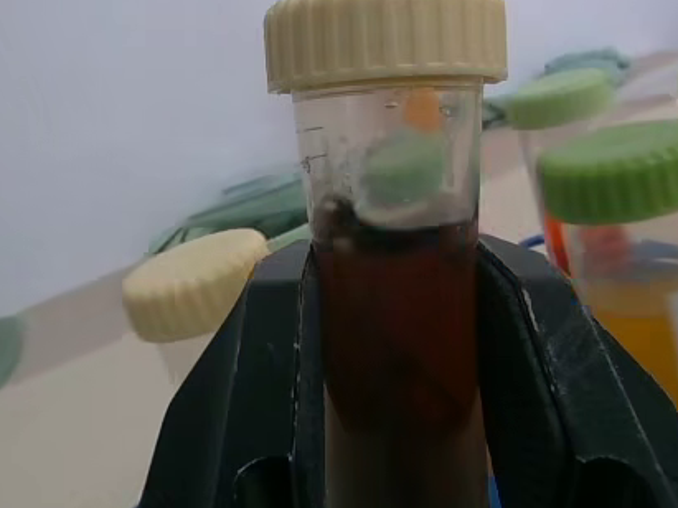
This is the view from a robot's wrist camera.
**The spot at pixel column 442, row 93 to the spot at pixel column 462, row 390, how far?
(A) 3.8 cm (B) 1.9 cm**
A

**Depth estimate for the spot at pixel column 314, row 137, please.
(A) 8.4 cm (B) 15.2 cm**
A

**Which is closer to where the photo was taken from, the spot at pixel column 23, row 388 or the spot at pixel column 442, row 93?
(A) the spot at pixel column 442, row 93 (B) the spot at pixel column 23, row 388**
A

